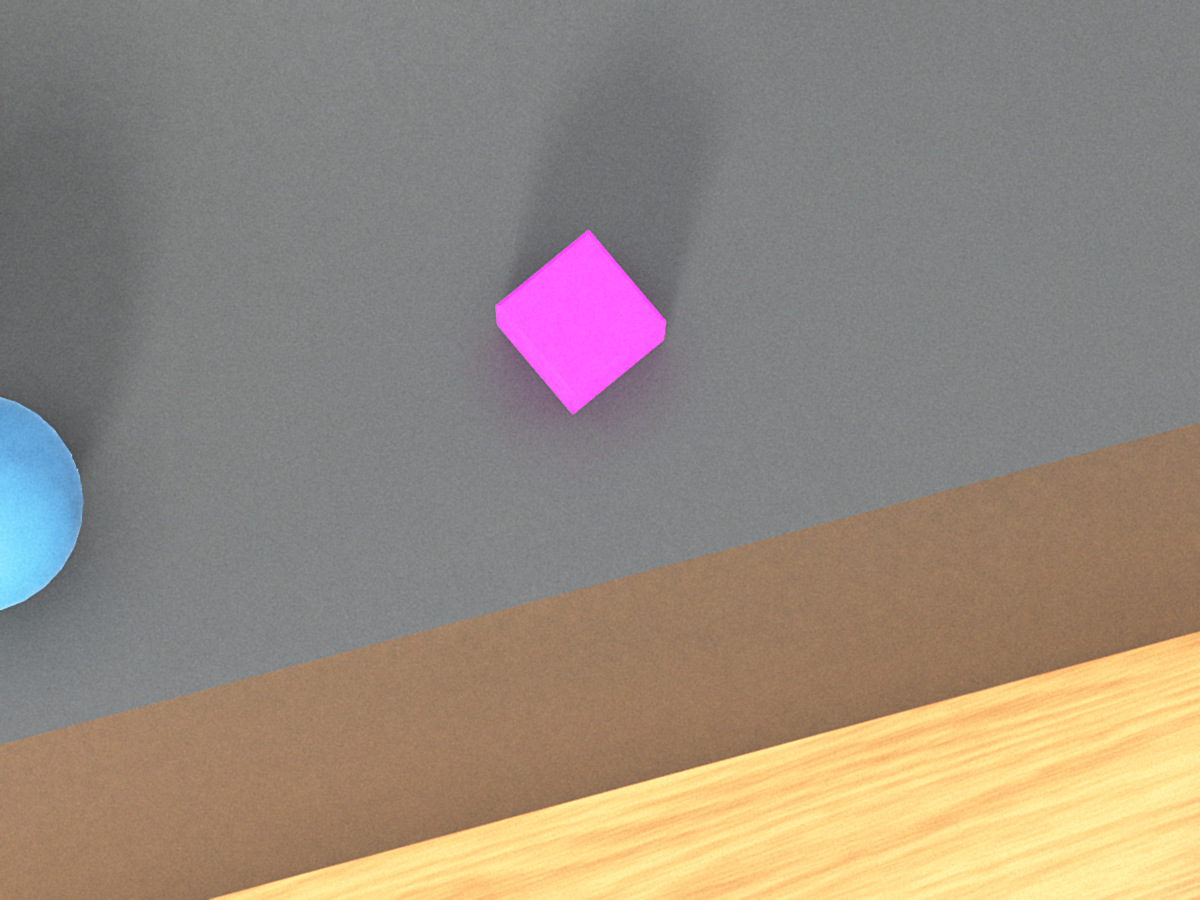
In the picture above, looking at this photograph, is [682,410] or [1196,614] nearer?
[682,410]

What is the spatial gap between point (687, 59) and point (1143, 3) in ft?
0.284

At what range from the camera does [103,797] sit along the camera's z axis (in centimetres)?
108.4

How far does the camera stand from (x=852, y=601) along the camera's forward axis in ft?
3.621

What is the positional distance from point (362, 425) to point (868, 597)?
7.49 inches

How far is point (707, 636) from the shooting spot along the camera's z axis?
1094 mm

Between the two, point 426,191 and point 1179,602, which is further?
point 1179,602

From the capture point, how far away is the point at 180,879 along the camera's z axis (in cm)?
134.9

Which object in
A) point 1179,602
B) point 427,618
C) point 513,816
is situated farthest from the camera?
point 513,816

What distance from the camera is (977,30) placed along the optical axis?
96.0 cm

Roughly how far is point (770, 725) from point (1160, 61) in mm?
443

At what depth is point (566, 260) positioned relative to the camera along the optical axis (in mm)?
931

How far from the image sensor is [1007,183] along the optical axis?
956 millimetres

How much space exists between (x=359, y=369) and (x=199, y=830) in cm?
29.6

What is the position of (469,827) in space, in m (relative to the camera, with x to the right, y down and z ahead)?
(-0.037, 0.107, 1.441)

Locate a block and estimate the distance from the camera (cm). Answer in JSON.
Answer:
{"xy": [580, 321], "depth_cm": 92.9}

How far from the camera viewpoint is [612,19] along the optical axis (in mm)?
960

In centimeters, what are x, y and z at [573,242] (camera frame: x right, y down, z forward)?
(-0.5, -3.8, 93.2)
